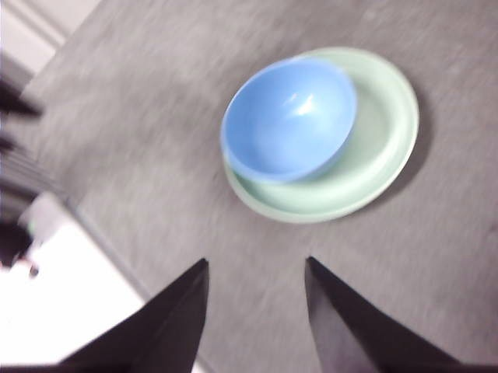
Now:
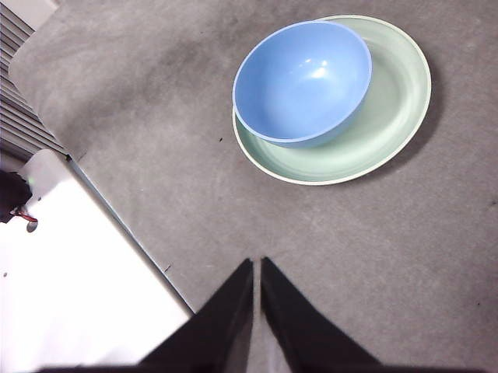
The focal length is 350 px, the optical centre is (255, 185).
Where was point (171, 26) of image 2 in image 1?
[162, 67]
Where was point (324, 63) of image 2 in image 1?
[310, 99]
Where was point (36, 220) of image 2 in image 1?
[38, 265]
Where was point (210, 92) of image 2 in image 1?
[203, 130]
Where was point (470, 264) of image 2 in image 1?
[474, 293]
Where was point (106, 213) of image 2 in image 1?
[105, 257]
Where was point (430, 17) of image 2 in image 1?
[412, 45]
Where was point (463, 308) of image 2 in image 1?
[470, 339]
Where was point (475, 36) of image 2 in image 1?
[458, 61]
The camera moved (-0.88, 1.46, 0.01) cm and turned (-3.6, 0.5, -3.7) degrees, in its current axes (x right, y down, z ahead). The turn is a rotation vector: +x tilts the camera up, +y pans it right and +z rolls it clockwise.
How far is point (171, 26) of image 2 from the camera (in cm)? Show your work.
Match in image 1: (162, 67)
Lens distortion: small
Without the rotation = (162, 67) rotated by (3.6, -0.5, 3.7) degrees = (165, 36)
Disparity in y = 36 - 26 = 10 px
Pixels from centre = 36 - 185 = -149 px
Depth = (focal length · move down - pixels from centre · move ahead) / disparity = (350 · 1.46 - (-149) · 0.01) / 10 = (511 - (-1.49)) / 10 = 512.49 / 10 = 51.2 cm
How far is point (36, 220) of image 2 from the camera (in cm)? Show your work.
Match in image 1: (38, 265)
Lens distortion: small
Without the rotation = (38, 265) rotated by (3.6, -0.5, 3.7) degrees = (32, 228)
Disparity in y = 228 - 220 = 8 px, too small to triangulate
Estimated depth ≈ 46.9 cm
